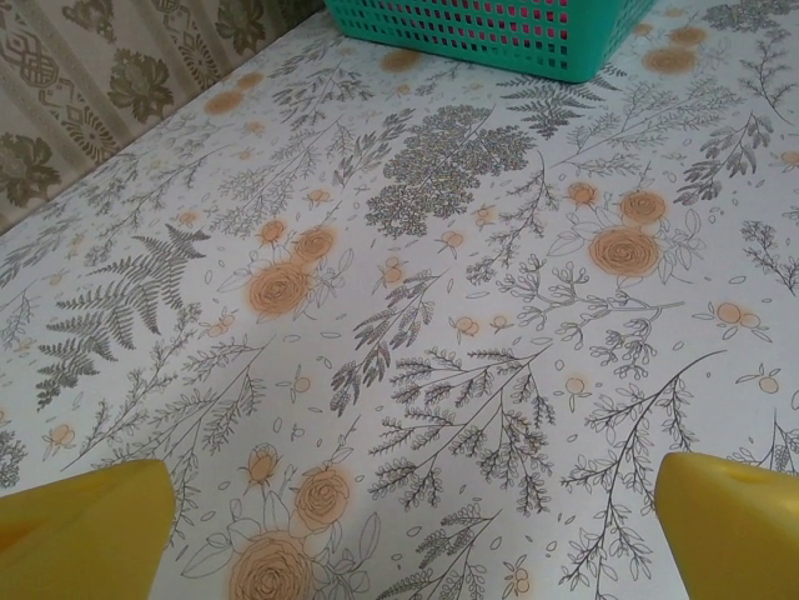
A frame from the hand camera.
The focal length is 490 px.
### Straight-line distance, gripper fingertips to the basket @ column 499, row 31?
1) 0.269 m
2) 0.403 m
2)

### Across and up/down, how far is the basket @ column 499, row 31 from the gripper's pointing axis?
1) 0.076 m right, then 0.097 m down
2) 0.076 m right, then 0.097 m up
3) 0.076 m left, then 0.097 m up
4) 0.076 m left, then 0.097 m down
2)

